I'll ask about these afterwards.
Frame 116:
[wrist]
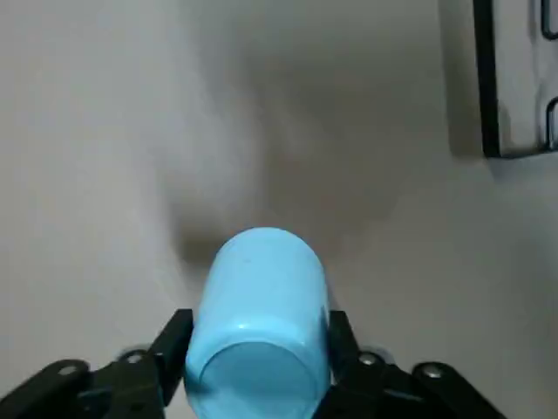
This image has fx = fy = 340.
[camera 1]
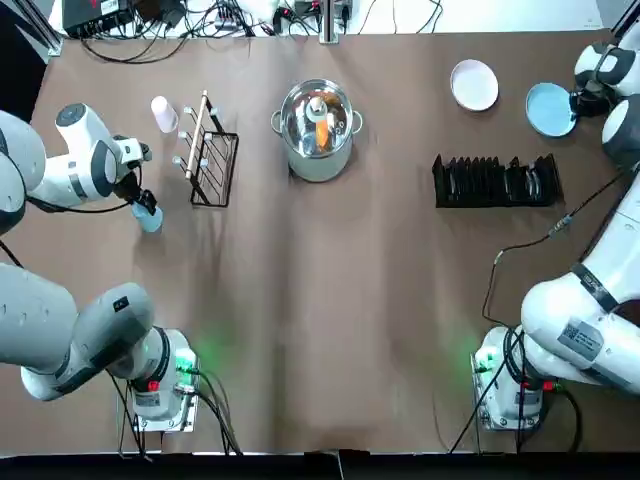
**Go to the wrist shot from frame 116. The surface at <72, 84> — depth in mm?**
About 179 mm from the camera.

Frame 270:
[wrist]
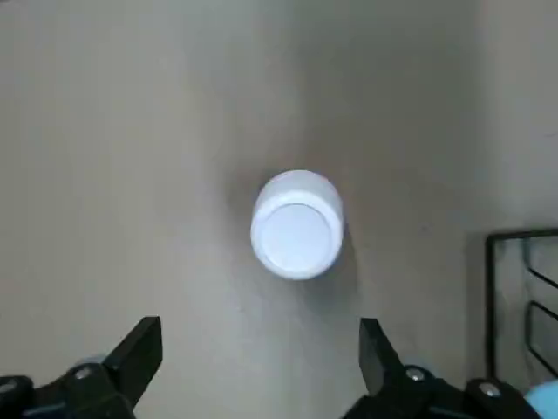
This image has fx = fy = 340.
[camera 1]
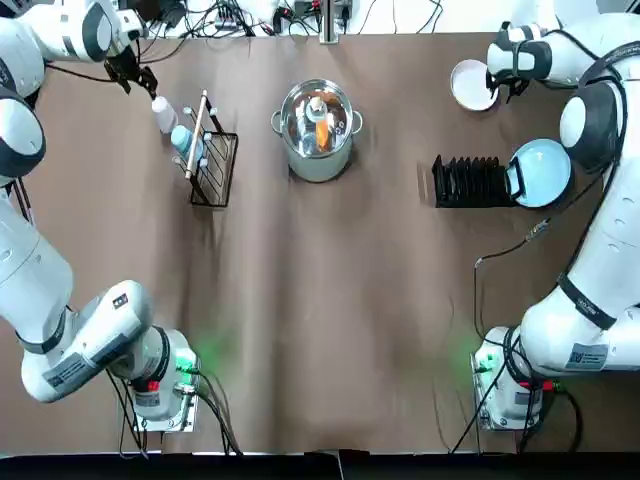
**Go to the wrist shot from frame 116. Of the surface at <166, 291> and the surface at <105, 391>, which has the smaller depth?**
The closer one is the surface at <105, 391>.

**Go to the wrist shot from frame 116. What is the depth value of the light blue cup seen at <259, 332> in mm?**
Close to 114 mm.

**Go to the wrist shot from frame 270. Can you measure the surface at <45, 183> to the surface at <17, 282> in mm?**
Looks like 101 mm.

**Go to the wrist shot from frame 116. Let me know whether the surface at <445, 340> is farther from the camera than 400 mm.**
no

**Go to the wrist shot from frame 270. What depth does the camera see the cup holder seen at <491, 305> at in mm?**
Looks like 287 mm.

